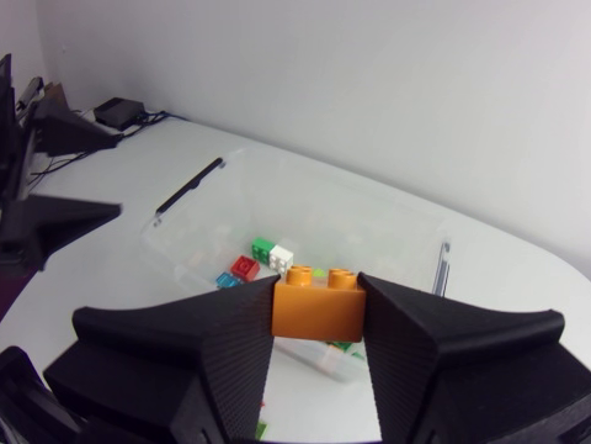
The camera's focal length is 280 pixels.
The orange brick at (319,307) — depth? Estimated at 9.0 centimetres.
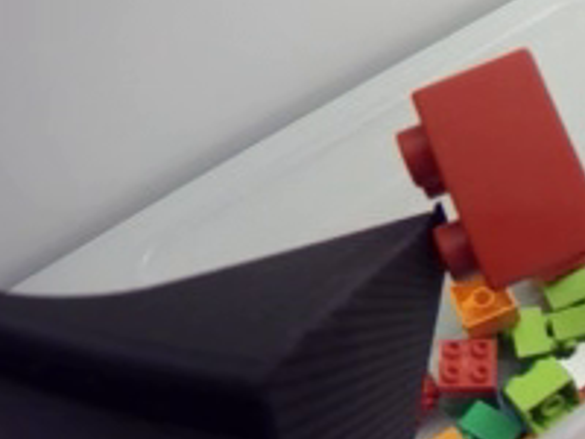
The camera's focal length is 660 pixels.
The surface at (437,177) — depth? Estimated at 9.3 centimetres.
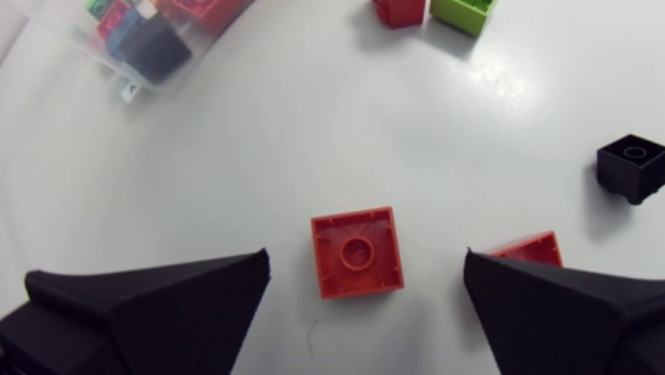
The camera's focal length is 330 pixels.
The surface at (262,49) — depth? Estimated at 17.2 centimetres.
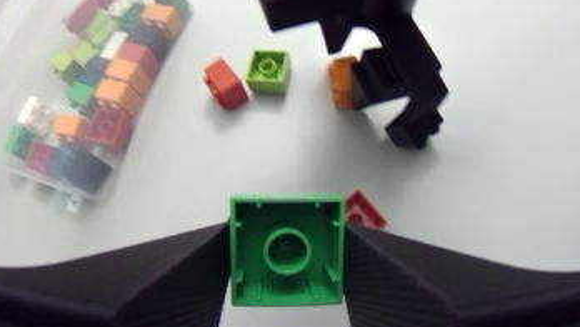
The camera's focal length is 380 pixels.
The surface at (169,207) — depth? Estimated at 29.6 centimetres.
